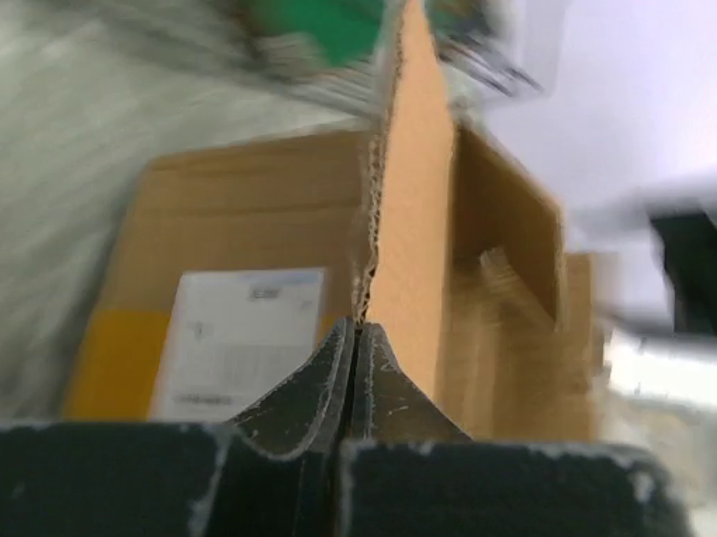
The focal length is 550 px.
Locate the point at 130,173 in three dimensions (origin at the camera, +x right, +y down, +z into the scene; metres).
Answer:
(-0.133, -0.055, 0.325)

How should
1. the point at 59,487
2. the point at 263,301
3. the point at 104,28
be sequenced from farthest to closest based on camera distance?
the point at 104,28 > the point at 263,301 > the point at 59,487

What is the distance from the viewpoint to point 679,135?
75.4cm

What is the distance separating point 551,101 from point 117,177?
2.261ft

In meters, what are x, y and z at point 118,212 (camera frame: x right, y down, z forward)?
(-0.136, -0.032, 0.319)

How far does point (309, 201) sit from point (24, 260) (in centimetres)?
15.0

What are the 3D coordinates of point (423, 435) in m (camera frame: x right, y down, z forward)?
(0.009, 0.024, 0.078)

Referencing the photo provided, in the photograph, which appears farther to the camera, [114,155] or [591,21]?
[591,21]

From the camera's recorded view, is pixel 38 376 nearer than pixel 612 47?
Yes

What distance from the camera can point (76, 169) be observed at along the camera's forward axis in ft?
0.980

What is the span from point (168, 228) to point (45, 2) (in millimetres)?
137

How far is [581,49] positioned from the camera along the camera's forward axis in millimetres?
767

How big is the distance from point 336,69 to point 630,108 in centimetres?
53.4

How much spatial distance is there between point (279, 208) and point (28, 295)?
137 mm

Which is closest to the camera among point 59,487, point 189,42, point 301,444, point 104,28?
point 59,487

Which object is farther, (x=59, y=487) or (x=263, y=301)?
(x=263, y=301)

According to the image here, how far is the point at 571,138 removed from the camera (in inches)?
32.64

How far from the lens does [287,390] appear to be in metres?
0.096

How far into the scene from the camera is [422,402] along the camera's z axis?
90 millimetres

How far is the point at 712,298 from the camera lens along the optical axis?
0.392 metres

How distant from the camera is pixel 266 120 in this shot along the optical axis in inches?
16.71

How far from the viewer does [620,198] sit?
2.737 feet

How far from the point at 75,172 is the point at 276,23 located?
0.186 m
